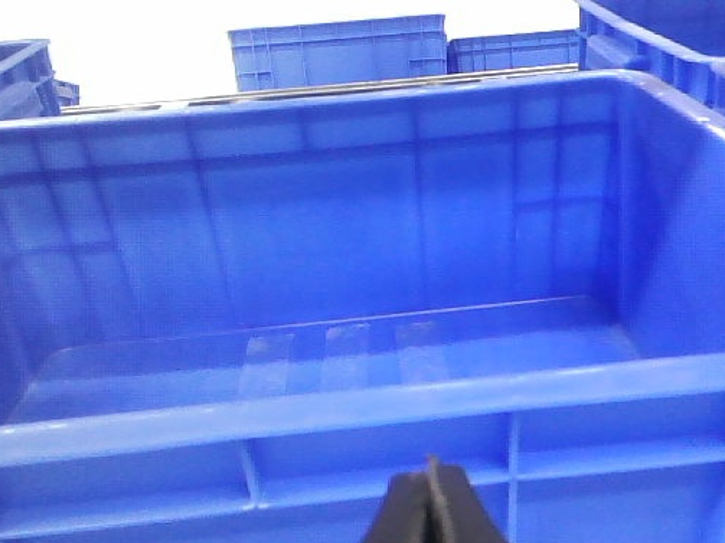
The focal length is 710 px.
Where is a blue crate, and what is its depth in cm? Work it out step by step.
Position in the image: (398, 46)
Edge pixels: (234, 60), (444, 44)
Span in pixels = √((444 − 234)² + (60 − 44)²) = 211 px
Physical span ≈ 41.4 cm
Depth = focal length × physical span / span in pixels = 710 × 41.4 / 211 = 139.3 cm
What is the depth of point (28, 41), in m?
0.70
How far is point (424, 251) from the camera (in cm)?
49.1
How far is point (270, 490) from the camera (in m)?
0.18
